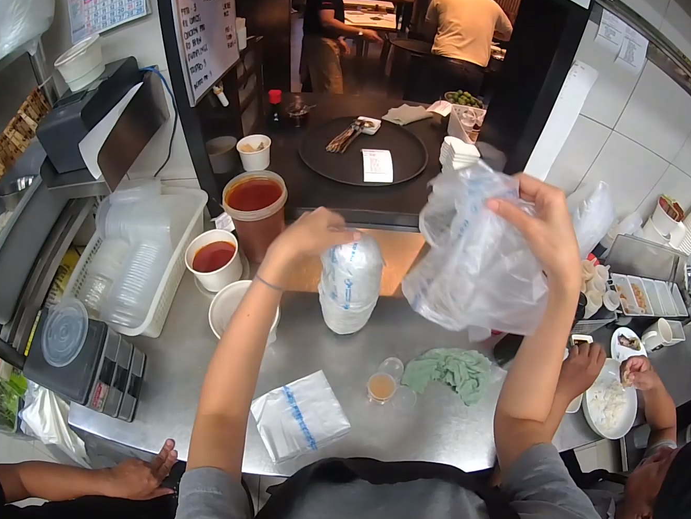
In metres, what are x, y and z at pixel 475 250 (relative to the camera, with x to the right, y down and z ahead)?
(0.128, -0.010, 0.300)

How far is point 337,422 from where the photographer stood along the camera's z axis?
543 mm

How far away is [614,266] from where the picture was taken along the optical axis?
772mm

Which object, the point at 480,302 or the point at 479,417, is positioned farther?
the point at 479,417

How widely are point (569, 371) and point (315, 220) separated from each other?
20.50 inches

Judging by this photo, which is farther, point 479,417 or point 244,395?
point 479,417

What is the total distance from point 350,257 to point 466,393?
1.261ft

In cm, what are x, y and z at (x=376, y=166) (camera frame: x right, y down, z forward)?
(8.4, -26.2, 87.2)

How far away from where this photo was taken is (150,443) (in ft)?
1.585

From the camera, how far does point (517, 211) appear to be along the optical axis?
0.282m

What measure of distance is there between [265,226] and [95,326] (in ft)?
1.326

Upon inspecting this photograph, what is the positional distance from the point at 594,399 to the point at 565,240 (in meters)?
0.613

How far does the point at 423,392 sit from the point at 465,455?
0.162m

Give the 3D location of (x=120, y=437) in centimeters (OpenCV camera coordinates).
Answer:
(-49.6, 36.8, 48.3)

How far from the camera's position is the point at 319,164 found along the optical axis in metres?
0.930

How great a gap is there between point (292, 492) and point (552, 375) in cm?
30.3

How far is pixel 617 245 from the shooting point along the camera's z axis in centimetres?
73.1

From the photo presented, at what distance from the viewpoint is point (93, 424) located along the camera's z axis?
48.5 cm

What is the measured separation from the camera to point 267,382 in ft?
2.008

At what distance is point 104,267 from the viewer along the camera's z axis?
588 millimetres
